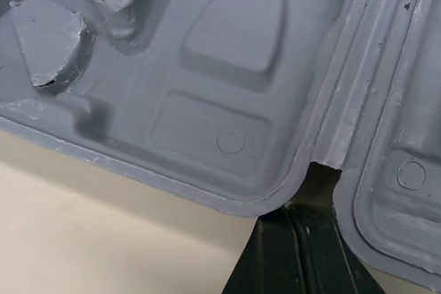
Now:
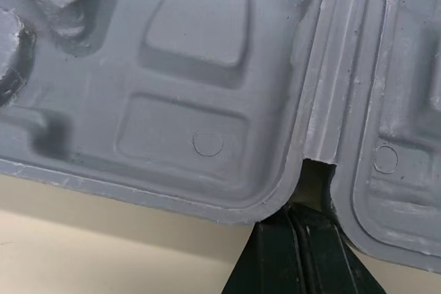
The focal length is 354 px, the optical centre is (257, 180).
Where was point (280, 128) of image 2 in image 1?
moved
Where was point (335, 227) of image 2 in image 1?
on the gripper
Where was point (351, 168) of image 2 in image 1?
moved
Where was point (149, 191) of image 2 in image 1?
moved
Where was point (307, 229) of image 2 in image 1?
on the gripper
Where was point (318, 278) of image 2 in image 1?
on the gripper
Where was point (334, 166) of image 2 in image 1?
moved
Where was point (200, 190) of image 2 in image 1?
moved
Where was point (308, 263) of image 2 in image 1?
on the gripper
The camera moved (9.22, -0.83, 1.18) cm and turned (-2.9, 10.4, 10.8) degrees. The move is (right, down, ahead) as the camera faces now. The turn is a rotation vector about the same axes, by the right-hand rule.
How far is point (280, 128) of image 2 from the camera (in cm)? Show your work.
Match in image 1: it moved, so can't triangulate
Depth ~ 8.9 cm
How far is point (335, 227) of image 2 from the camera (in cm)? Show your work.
Match in image 1: it moves with the camera, so can't triangulate
Depth ~ 8.2 cm
